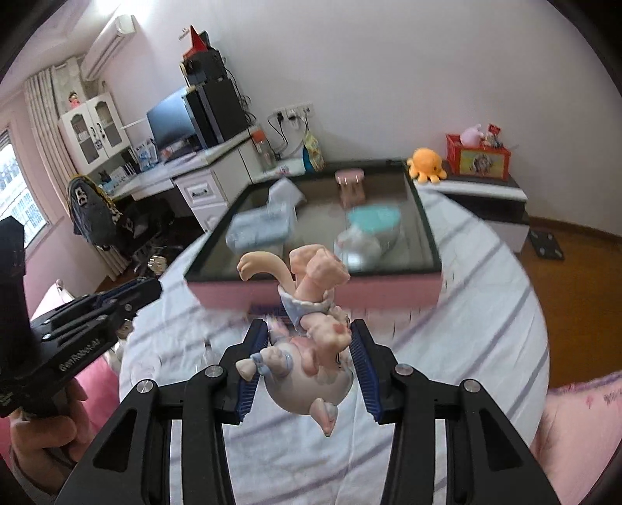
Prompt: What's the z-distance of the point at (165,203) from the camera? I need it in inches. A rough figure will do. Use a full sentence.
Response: Measured from the camera, the point at (165,203) is 66 inches away.

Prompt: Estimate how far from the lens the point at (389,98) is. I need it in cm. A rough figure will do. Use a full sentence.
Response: From the viewpoint of this photo, the point at (389,98) is 97 centimetres away.

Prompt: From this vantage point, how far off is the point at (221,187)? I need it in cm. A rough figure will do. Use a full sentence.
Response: From where the picture was taken, the point at (221,187) is about 109 centimetres away.

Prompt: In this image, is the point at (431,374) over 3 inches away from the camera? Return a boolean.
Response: True

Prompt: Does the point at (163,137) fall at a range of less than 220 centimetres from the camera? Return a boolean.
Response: True

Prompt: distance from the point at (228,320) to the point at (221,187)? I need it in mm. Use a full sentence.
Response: The distance from the point at (228,320) to the point at (221,187) is 997 millimetres.

